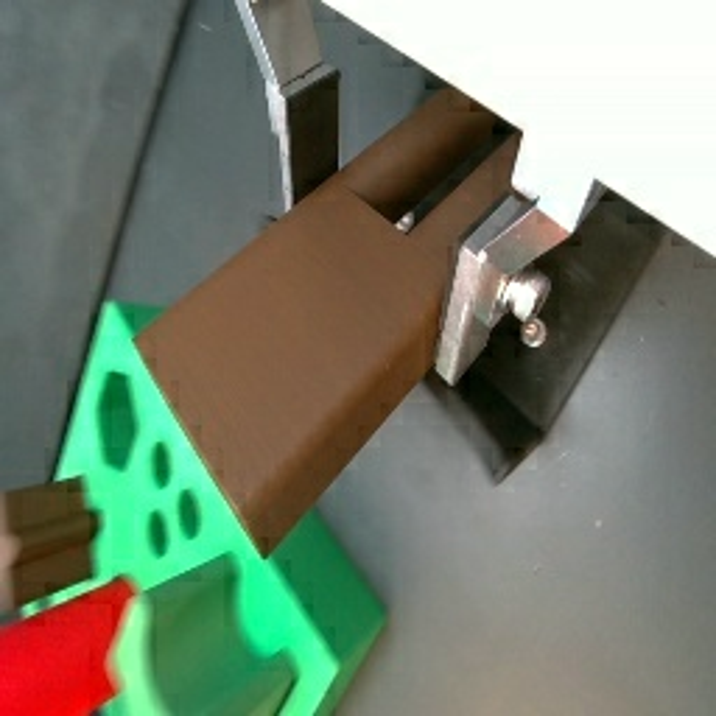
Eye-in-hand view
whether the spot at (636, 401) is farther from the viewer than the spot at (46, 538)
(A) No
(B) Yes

(A) No

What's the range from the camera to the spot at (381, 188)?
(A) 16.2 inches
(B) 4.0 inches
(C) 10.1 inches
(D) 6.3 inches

(D) 6.3 inches

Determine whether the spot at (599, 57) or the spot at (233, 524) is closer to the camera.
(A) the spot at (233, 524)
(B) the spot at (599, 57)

(B) the spot at (599, 57)

